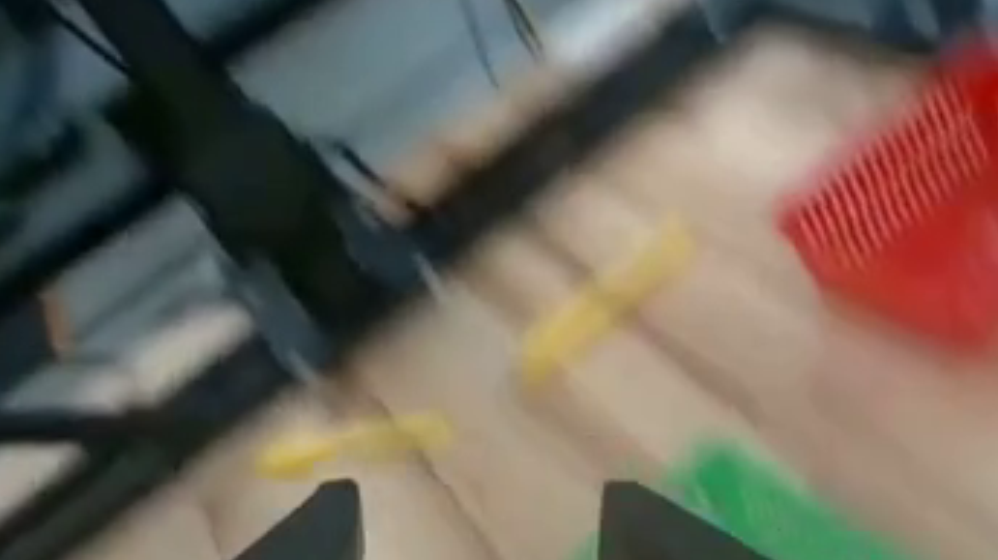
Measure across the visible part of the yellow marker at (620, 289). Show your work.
Real size ~ 13.3 cm
Endpoints: (520, 367), (690, 236)
Size in the image = sqrt((690 - 520)**2 + (367 - 236)**2) = 215 px
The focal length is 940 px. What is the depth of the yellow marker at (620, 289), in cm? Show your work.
Depth = focal length * real size / size in the image = 940 * 13.3 / 215 = 58.1 cm
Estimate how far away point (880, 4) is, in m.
0.586
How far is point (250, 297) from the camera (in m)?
0.702
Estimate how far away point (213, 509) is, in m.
0.619
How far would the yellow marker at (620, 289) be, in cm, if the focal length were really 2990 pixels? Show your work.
Depth = focal length * real size / size in the image = 2990 * 13.3 / 215 = 185.0 cm
